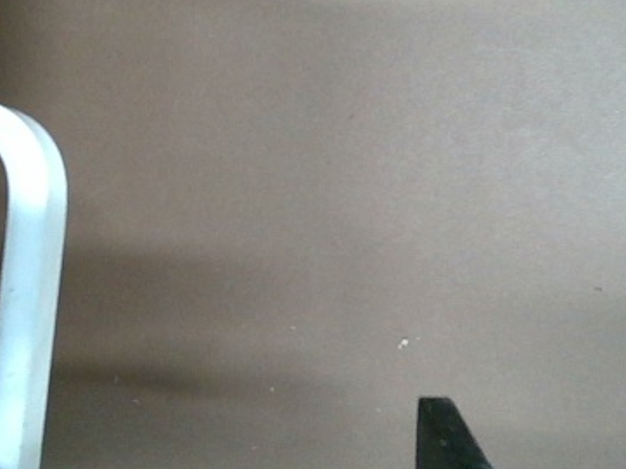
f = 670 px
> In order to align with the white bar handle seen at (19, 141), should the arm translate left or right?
left
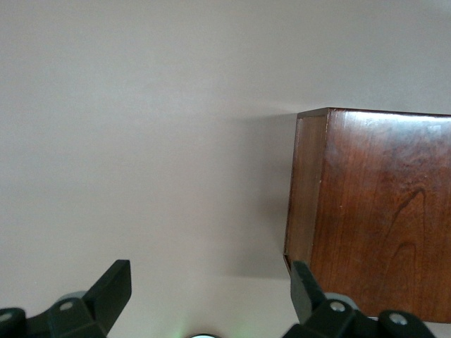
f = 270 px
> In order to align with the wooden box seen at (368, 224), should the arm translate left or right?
right
